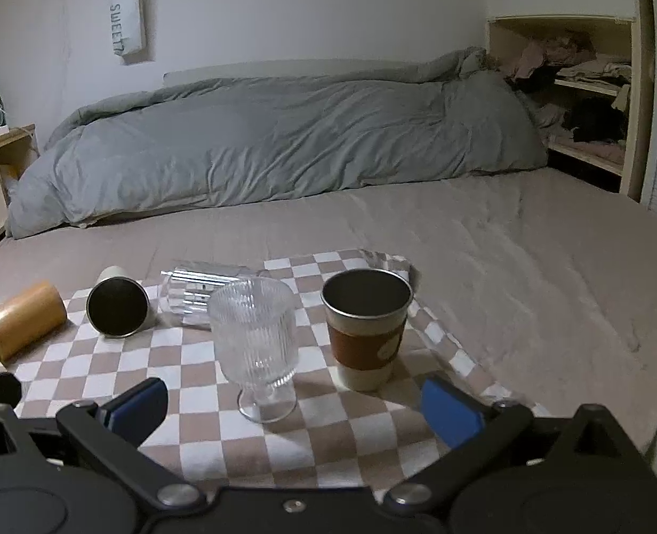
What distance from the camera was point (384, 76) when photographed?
1.408m

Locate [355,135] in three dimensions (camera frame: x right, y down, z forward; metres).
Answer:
(0.092, -0.418, 1.225)

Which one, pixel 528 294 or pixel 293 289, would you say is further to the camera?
pixel 528 294

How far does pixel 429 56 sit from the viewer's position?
149.3cm

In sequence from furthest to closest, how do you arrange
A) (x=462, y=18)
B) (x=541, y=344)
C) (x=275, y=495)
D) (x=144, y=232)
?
1. (x=462, y=18)
2. (x=144, y=232)
3. (x=541, y=344)
4. (x=275, y=495)

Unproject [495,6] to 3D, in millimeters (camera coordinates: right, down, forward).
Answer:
(764, -1158, 1377)

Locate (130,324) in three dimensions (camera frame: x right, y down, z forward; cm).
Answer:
(-25.6, 7.4, 46.7)

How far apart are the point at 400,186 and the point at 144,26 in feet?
3.591

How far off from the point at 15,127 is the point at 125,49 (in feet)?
1.661

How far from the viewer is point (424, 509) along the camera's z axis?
2.06 inches

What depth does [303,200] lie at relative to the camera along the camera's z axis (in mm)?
1137

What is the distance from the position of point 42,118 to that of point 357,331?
1.546 m

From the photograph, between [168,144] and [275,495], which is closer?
[275,495]

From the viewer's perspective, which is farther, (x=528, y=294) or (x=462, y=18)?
(x=462, y=18)

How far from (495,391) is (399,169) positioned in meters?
0.900

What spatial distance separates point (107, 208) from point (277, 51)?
0.860m

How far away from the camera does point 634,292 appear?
1.992 feet

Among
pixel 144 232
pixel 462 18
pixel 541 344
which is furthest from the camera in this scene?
pixel 462 18

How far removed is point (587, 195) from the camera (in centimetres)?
108.0

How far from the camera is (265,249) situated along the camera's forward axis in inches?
34.06

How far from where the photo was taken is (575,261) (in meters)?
0.737

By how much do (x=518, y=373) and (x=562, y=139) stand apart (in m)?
1.274

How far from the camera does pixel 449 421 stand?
0.360ft
